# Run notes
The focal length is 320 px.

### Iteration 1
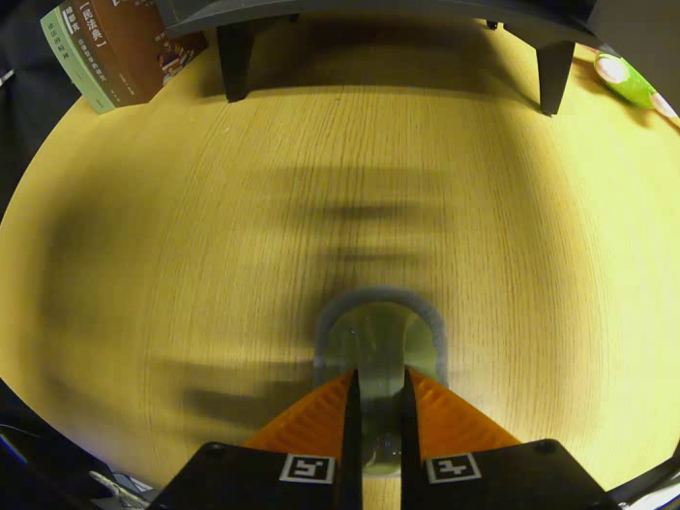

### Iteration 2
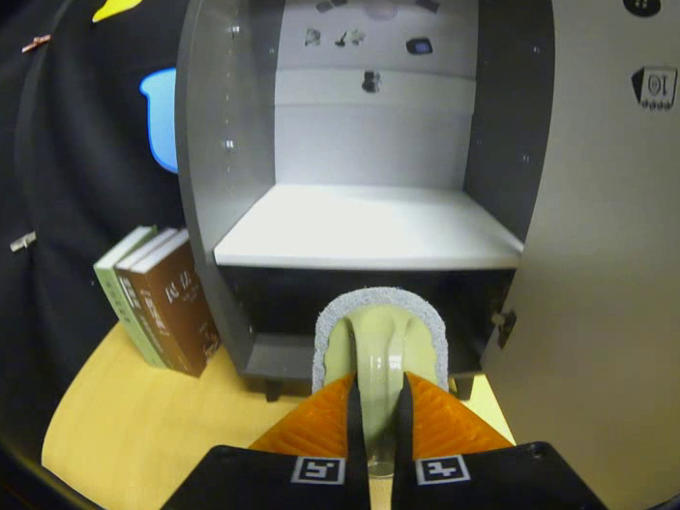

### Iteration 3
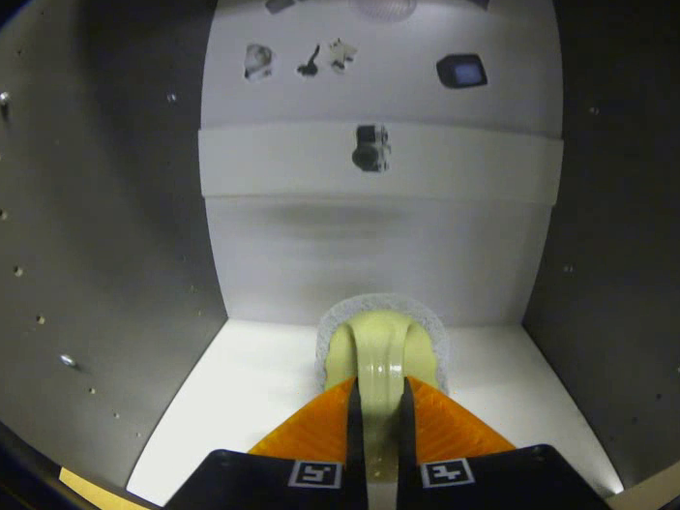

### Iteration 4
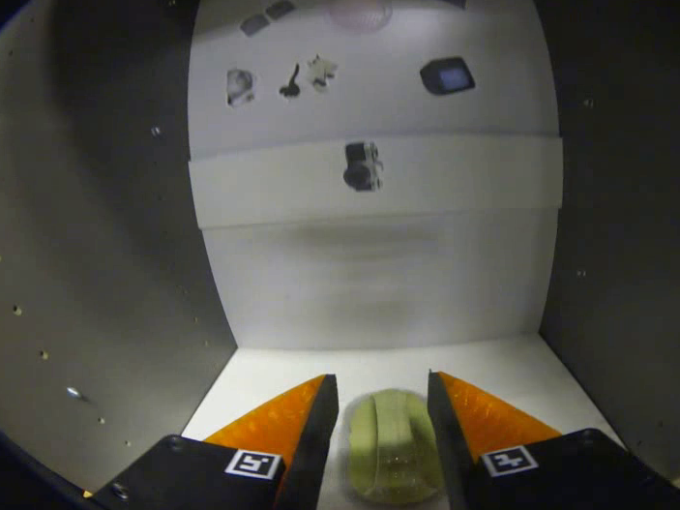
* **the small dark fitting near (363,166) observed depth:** 249 mm
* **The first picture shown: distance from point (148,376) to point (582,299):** 304 mm
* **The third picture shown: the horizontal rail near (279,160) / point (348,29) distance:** 152 mm
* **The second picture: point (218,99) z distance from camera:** 280 mm
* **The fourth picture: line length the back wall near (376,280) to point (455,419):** 195 mm
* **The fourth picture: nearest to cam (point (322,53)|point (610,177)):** point (610,177)
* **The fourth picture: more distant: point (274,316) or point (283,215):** point (274,316)
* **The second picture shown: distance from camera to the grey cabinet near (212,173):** 302 mm
